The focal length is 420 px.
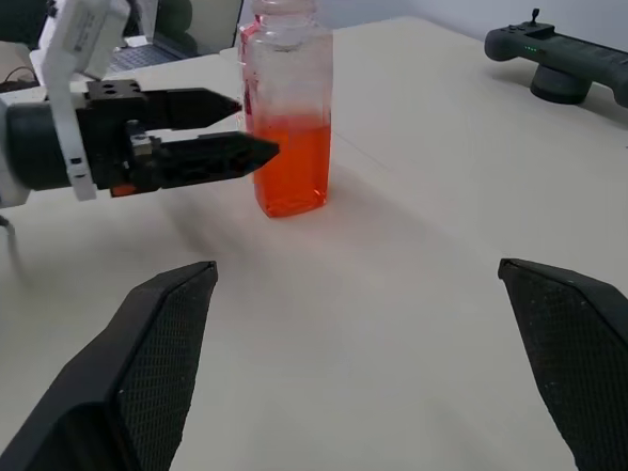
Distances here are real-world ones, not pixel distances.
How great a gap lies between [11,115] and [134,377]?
0.214m

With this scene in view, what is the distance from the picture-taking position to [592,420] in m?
0.069

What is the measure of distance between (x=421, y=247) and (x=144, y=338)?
25.3 cm

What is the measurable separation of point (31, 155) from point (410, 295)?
0.224m

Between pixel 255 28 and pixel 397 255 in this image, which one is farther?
pixel 397 255

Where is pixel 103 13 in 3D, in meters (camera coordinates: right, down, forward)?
(-0.096, -0.101, 0.190)

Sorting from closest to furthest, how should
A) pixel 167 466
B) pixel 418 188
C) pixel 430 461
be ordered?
pixel 167 466 < pixel 430 461 < pixel 418 188

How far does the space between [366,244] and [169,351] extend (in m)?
0.236

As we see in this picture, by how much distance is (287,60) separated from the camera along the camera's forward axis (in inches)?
9.87

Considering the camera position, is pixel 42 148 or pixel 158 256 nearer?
pixel 42 148

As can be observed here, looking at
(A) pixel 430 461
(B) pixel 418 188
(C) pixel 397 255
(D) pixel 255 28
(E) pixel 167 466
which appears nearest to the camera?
(E) pixel 167 466

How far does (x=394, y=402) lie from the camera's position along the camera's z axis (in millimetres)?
210

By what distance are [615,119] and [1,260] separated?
1.945 ft

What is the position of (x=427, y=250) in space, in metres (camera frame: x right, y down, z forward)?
(0.080, 0.011, 0.295)

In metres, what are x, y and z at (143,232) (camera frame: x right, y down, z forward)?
(-0.124, -0.002, 0.307)

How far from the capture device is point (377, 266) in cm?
28.3

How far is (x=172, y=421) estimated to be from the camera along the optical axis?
7.3 cm

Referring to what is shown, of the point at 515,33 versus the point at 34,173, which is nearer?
the point at 34,173

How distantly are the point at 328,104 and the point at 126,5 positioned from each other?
5.18 inches

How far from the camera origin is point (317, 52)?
0.256 meters

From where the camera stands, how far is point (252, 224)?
1.034ft

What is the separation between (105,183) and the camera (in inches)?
9.11

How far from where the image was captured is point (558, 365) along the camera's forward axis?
79 mm
